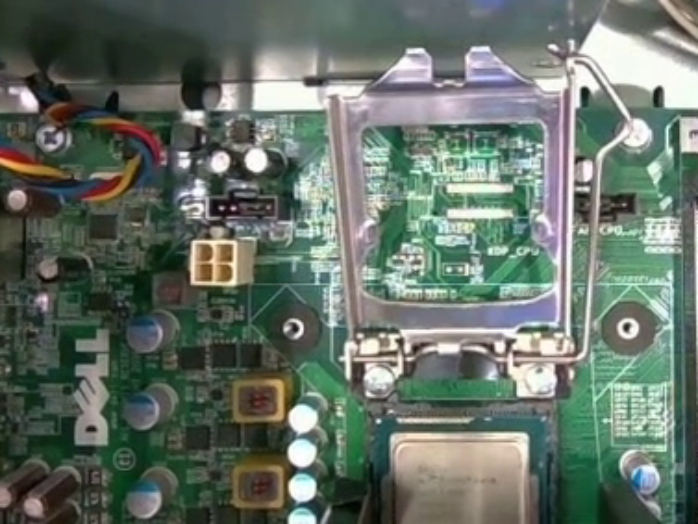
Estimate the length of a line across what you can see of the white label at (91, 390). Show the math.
Actual span ≈ 2.4 cm
Edge pixels: (91, 339), (91, 445)
Span in the image = 445 − 339 = 106 px
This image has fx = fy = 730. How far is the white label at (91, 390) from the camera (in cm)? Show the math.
Distance = focal length × actual span ÷ span in the image = 730 × 2.4 ÷ 106 = 16.5 cm
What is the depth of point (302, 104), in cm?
17.3
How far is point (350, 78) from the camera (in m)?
0.172
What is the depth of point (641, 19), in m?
0.175
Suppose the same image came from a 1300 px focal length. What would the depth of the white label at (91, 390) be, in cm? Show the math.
Distance = focal length × actual span ÷ span in the image = 1300 × 2.4 ÷ 106 = 29.4 cm
